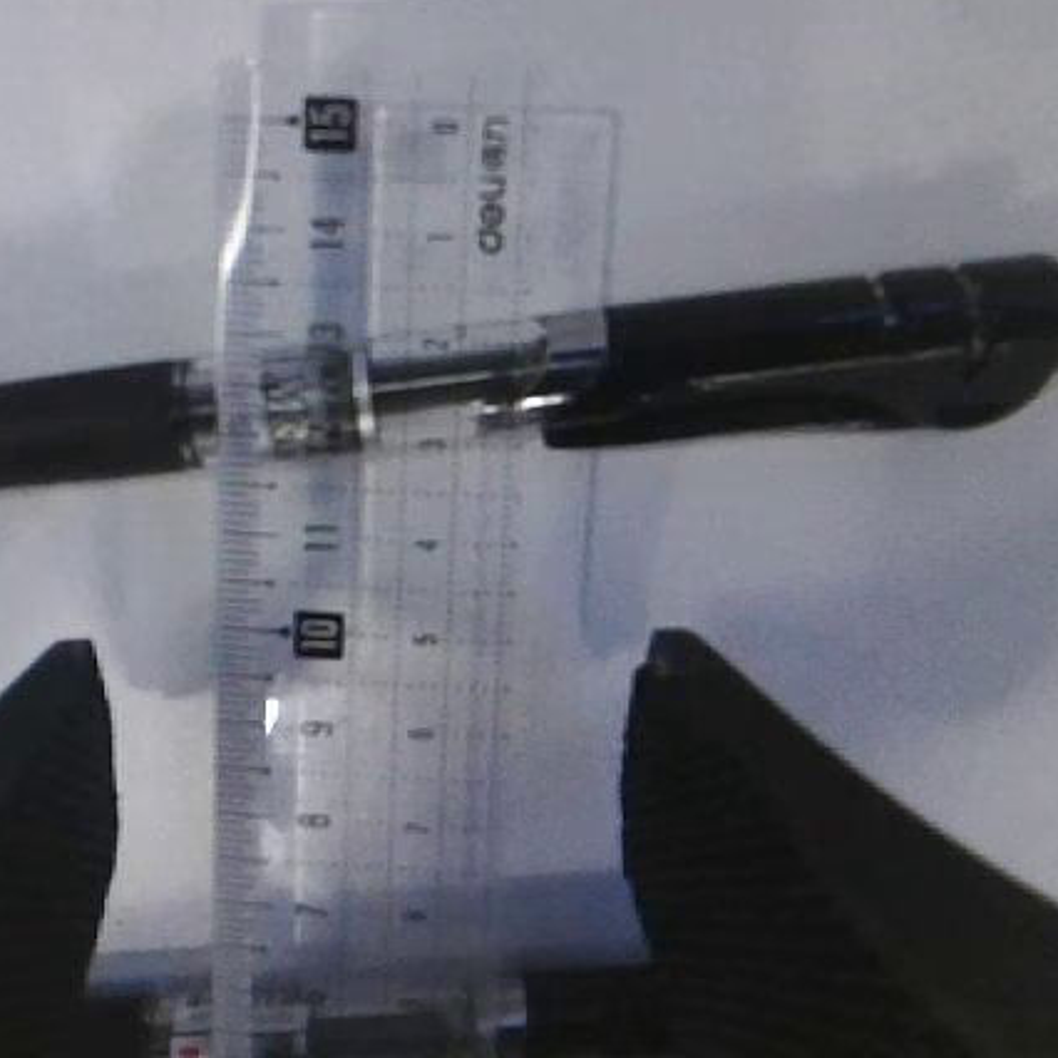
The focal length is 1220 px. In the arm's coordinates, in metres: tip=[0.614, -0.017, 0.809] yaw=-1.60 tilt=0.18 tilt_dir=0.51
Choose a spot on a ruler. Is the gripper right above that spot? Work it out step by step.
Ruler: at (383, 609)
Where the gripper would land: (369, 617)
Offset right in the image ≈ 0.001 m
Offset up in the image ≈ 0.001 m
Image right, in the arm's axes = (cos(yaw), sin(yaw)) = (cos(-1.60), sin(-1.60)) = (-0.029, -1.000)
Image up, in the arm's axes = (-sin(yaw), cos(yaw)) = (1.000, -0.029)
Move = offset right · image right + offset up · image up = 0.001 · (-0.029, -1.000) + 0.001 · (1.000, -0.029) = (0.001, -0.001) m
Target = tip + move = (0.614, -0.017) + (0.001, -0.001) = (0.615, -0.018) m
Distance to move = √(0.001² + (-0.001)²) = 0.001 m
Lined up (within 0.02 m)? 0.001 < 0.02, so yes
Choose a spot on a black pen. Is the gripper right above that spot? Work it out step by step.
Black pen: at (393, 393)
Where the gripper would land: (369, 617)
Offset right in the image ≈ 0.002 m
Offset up in the image ≈ 0.027 m
Image right, in the arm's axes = (cos(yaw), sin(yaw)) = (cos(-1.60), sin(-1.60)) = (-0.029, -1.000)
Image up, in the arm's axes = (-sin(yaw), cos(yaw)) = (1.000, -0.029)
Move = offset right · image right + offset up · image up = 0.002 · (-0.029, -1.000) + 0.027 · (1.000, -0.029) = (0.027, -0.003) m
Target = tip + move = (0.614, -0.017) + (0.027, -0.003) = (0.641, -0.020) m
Distance to move = √(0.027² + (-0.003)²) = 0.027 m
Lined up (within 0.02 m)? 0.027 ≥ 0.02, so no
